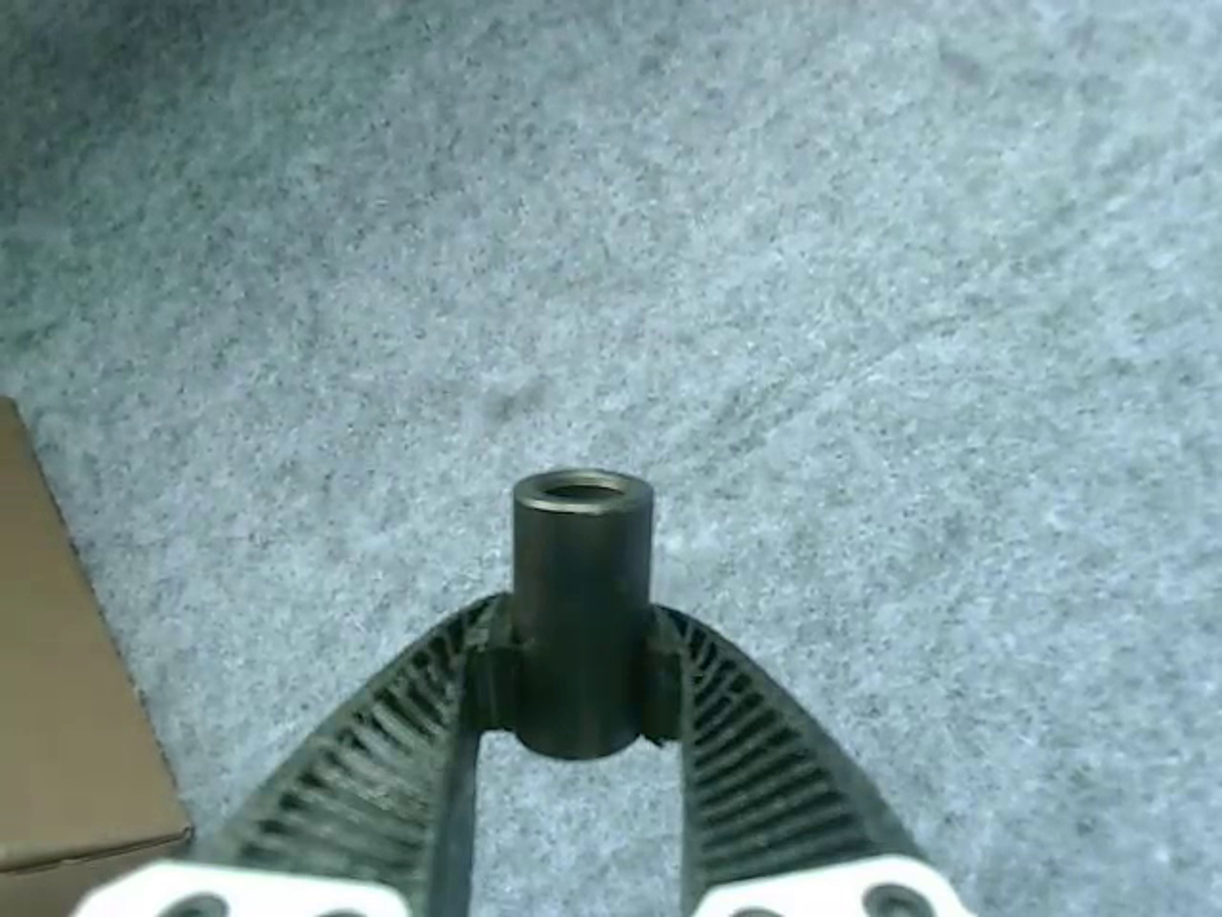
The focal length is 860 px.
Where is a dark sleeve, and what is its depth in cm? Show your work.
Location: (579, 595)
Edges: (578, 759), (583, 471)
Size in the image = √((583 - 578)² + (759 - 471)²) = 288 px
Real size ≈ 4.0 cm
Depth = focal length × real size / size in the image = 860 × 4.0 / 288 = 11.9 cm
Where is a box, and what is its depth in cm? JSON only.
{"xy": [56, 726], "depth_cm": 19.1}
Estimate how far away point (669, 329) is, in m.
0.198
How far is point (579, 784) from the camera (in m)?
0.177
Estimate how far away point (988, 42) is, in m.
0.192
